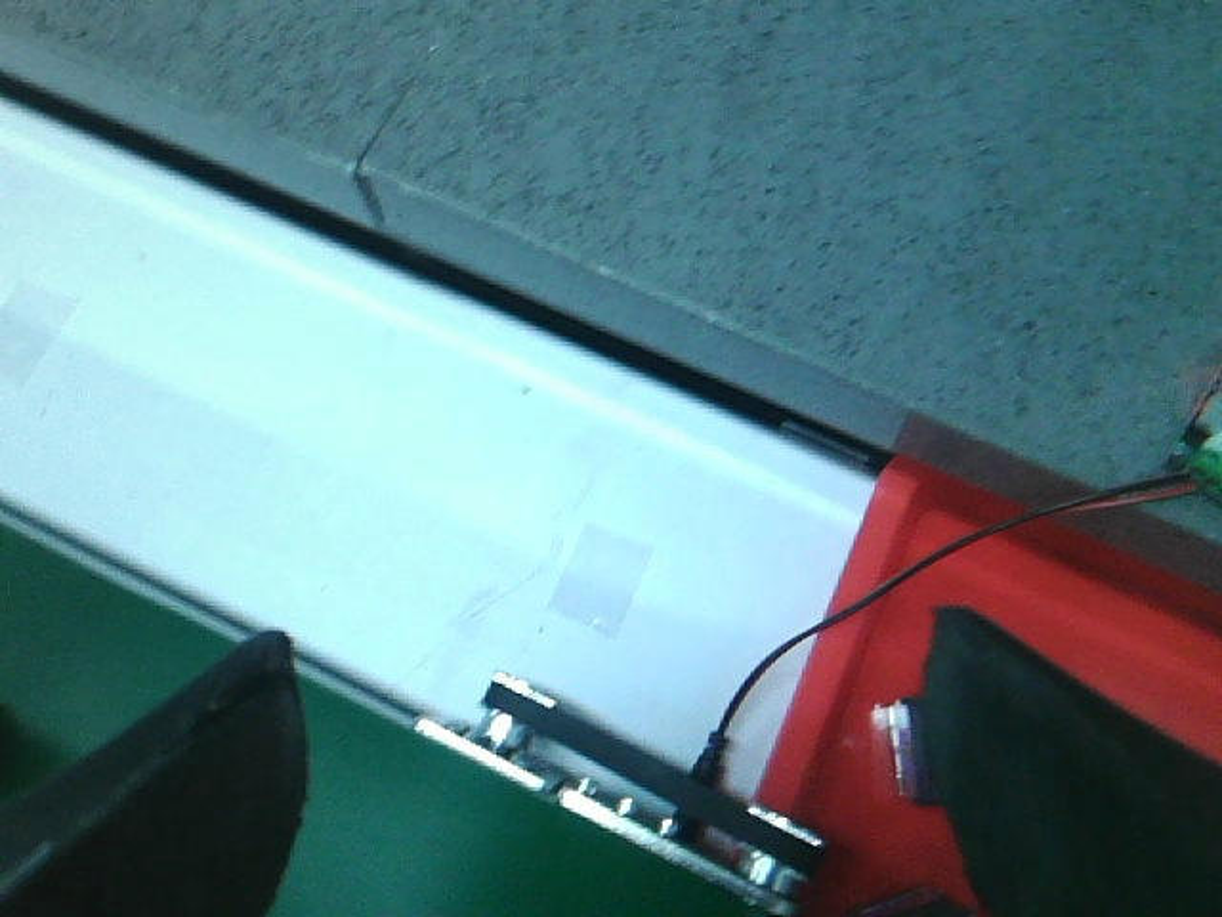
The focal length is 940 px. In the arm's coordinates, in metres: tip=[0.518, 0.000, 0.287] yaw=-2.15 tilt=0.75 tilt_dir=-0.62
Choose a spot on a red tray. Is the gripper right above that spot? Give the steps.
Red tray: pixel (1135, 629)
Where the gripper would land: (605, 775)
Error right in the picture ≈ 0.208 m
Error up in the picture ≈ 0.053 m
Picture right, in the arm's axes = (cos(yaw), sin(yaw)) = (cos(-2.15), sin(-2.15)) = (-0.547, -0.837)
Picture up, in the arm's axes = (-sin(yaw), cos(yaw)) = (0.837, -0.547)
Move = error right × picture right + error up × picture up = 0.208 × (-0.547, -0.837) + 0.053 × (0.837, -0.547) = (-0.069, -0.203) m
Goal = tip + move = (0.518, 0.000) + (-0.069, -0.203) = (0.449, -0.203) m
Length of the move = √((-0.069)² + (-0.203)²) = 0.214 m
Lined up (within 0.02 m)? 0.214 ≥ 0.02, so no
